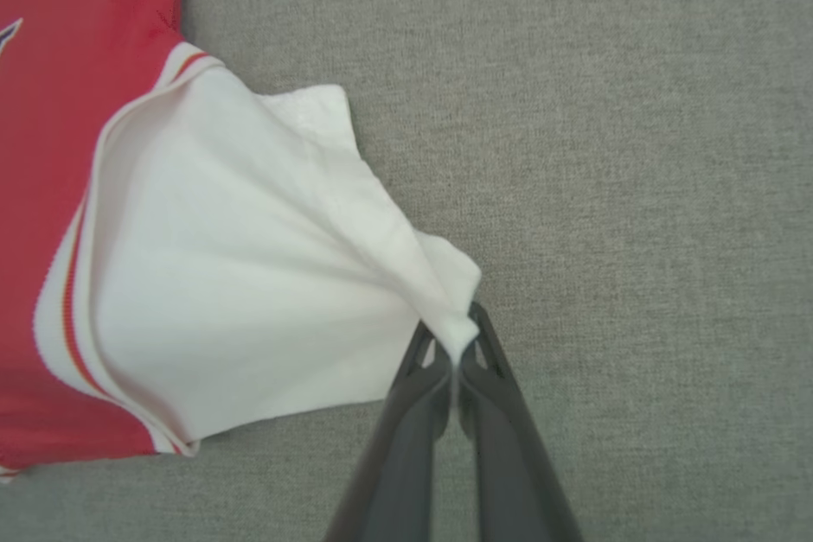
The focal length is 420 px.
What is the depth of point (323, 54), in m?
0.16
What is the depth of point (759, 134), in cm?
14.5
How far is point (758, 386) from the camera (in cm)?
13.6
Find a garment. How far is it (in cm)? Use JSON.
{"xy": [168, 277], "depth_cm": 13.6}
